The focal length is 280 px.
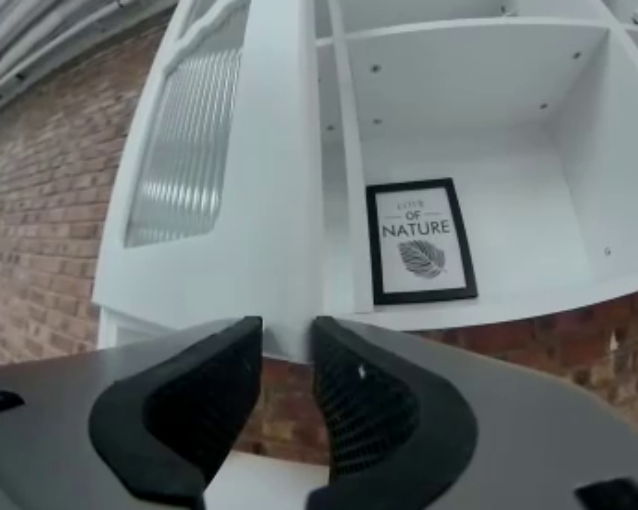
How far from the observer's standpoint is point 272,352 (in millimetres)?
126

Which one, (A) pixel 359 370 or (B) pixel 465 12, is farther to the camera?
(B) pixel 465 12

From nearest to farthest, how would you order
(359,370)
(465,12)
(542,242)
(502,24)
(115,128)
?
(359,370)
(502,24)
(542,242)
(465,12)
(115,128)

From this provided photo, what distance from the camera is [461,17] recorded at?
18.36 inches

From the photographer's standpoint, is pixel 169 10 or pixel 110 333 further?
pixel 169 10

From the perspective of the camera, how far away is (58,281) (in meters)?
0.69

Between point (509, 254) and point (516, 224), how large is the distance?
0.05 m

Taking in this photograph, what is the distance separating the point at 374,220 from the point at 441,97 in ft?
0.73

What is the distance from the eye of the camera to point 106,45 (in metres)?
0.91

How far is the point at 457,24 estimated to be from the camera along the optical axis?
0.809 ft

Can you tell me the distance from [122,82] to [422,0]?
108.6 cm

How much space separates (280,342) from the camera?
12.5 cm

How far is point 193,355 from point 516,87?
0.52m

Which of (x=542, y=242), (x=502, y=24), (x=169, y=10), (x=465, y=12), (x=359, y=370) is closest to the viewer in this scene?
(x=359, y=370)

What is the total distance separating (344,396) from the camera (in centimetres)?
9.8

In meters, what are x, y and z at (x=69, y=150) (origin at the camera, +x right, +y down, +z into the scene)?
(-0.983, -0.363, 0.794)

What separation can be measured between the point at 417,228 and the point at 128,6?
1569 millimetres

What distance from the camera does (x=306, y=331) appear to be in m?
0.12

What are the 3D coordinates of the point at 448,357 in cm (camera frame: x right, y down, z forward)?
(3.8, 3.1, 8.2)

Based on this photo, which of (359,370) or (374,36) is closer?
(359,370)

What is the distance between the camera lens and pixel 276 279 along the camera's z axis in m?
0.13

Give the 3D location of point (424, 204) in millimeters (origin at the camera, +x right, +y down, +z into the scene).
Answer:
(175, -79, 450)

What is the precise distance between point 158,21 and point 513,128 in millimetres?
1418
